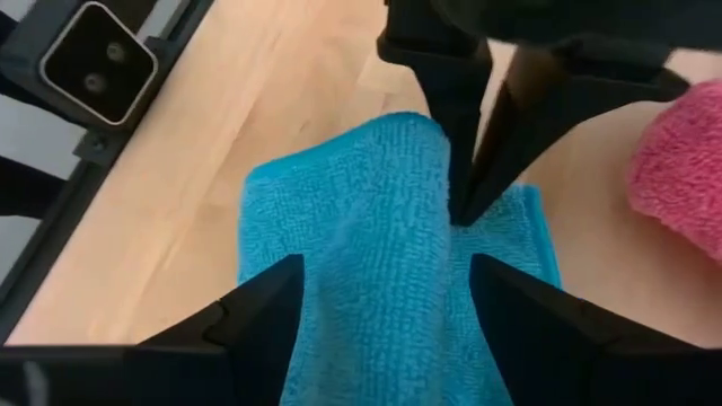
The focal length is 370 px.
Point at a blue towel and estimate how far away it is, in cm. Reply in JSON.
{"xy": [344, 203], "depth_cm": 11.2}
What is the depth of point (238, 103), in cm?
19.0
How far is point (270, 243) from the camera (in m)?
0.126
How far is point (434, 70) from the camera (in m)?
0.094
